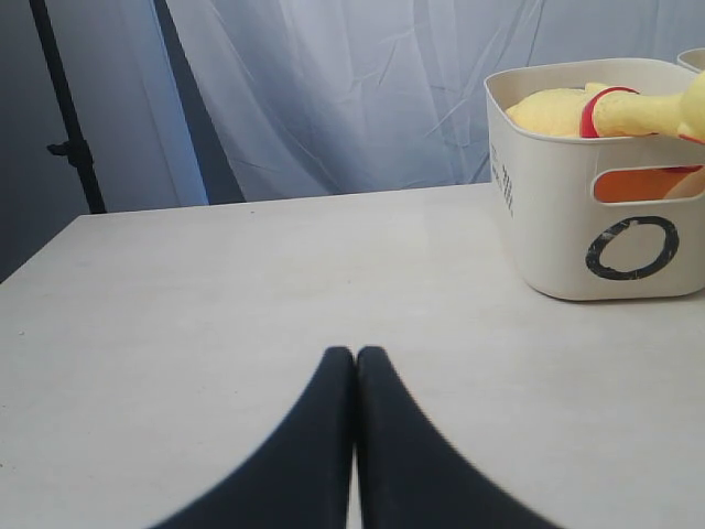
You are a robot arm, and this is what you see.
At which pixel can you see a dark stand, and how far away, in millimetres? If something is missing from the image, reply 'unknown'.
Answer: (79, 150), 813 mm
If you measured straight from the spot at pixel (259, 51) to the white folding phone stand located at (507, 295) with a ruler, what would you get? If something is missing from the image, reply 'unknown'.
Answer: unknown
Does the gap between the lens and the spot at pixel (503, 234) exceed 300 mm? True or false?
Answer: true
